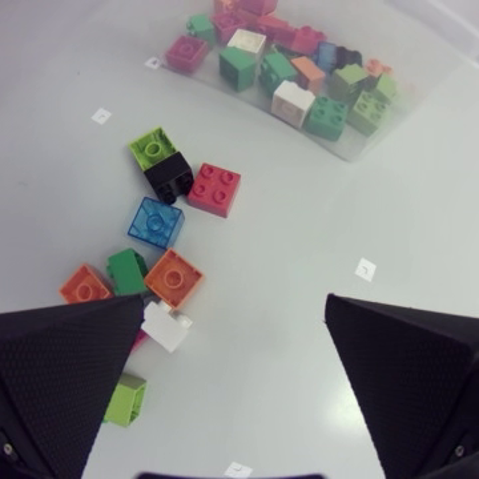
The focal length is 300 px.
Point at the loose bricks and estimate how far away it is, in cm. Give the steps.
Location: (173, 277)
Edges: (155, 263), (189, 293)
Size in the image = sqrt((189 - 155)**2 + (293 - 263)**2) = 45 px
Physical size ~ 3.2 cm
Depth = focal length * physical size / size in the image = 300 * 3.2 / 45 = 21.3 cm
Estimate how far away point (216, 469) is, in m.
0.180
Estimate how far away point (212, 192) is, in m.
0.224
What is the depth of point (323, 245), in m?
0.236
